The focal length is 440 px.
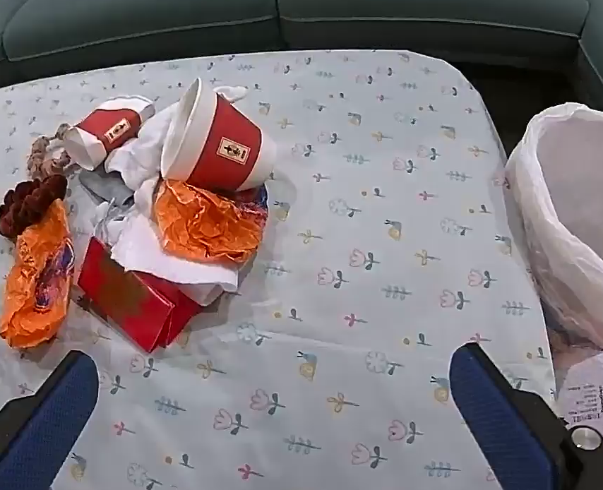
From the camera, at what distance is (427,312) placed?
0.314 metres

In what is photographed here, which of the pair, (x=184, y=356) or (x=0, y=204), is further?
(x=0, y=204)

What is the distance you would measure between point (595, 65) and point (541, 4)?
0.171 metres

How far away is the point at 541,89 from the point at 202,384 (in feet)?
4.048

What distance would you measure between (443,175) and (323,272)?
14.8 cm

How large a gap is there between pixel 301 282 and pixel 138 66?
38.2cm

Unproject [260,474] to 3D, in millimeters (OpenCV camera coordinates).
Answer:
(-25, 152, 260)

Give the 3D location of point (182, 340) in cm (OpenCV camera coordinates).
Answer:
(-8.8, 7.2, 31.3)

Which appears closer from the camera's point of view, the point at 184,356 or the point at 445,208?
the point at 184,356

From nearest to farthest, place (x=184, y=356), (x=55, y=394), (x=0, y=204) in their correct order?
(x=55, y=394) → (x=184, y=356) → (x=0, y=204)

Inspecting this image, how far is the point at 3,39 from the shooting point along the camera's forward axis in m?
0.804

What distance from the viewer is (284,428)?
0.276m

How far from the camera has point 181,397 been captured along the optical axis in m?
0.290

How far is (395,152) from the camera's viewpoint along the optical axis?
15.68 inches

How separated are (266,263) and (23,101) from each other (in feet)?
1.459

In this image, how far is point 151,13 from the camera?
778mm

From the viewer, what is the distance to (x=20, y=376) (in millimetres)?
295

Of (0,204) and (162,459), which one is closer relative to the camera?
(162,459)

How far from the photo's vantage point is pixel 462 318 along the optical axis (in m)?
0.309

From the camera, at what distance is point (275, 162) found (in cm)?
40.1

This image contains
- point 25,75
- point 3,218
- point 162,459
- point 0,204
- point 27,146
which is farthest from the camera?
point 25,75

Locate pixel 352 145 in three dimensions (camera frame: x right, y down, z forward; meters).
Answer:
(0.049, -0.095, 0.406)

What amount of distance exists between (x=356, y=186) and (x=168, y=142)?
0.544 feet
